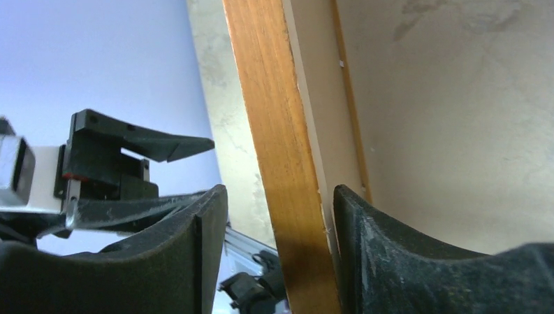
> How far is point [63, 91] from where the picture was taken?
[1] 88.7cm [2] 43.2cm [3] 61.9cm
3
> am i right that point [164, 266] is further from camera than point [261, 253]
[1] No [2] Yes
1
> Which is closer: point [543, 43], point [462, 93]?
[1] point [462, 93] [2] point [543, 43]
2
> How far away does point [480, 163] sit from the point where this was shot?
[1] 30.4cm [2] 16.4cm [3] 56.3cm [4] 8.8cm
1
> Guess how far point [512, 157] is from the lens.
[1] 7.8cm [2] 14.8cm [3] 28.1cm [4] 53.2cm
3
